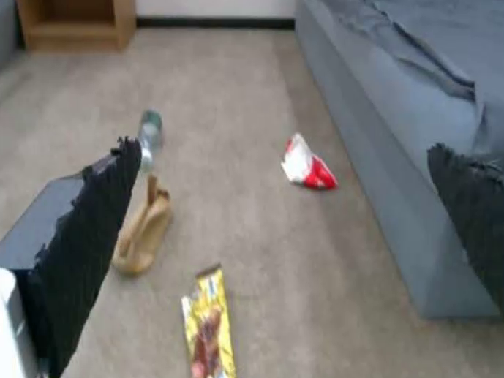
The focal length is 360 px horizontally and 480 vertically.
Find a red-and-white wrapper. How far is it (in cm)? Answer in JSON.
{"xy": [305, 169], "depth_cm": 86.5}
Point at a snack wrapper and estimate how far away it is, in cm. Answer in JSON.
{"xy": [205, 309], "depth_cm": 58.4}
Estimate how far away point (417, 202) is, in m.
0.60
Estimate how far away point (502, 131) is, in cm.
43.7
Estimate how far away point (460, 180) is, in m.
0.11
